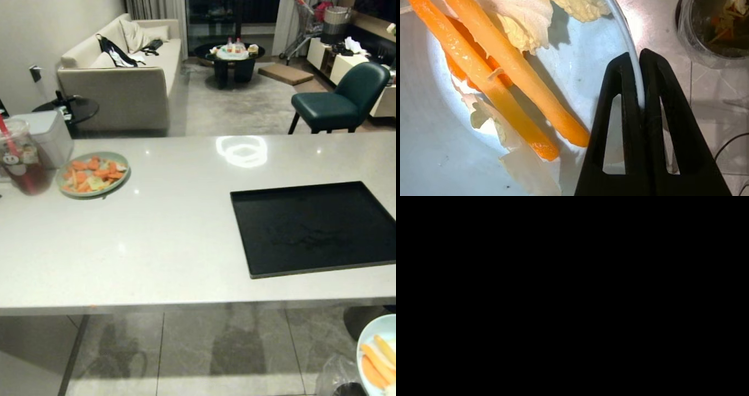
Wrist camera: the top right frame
Depth ordering question: the trash bin at pixel [738, 15] in front of the scraps at pixel [492, 54] relative to the camera? Answer: No
distance camera pixel [722, 152] Answer: Roughly 1058 millimeters from the viewpoint.
How far away does pixel [503, 10] sit from the point where this was shot? Answer: The camera is 141 millimeters from pixel [503, 10].
Please report the distance between the lens and pixel [573, 76]. Answer: Its depth is about 152 millimeters.
In terms of distance from the camera, does pixel [728, 96] exceed pixel [416, 21]? Answer: Yes
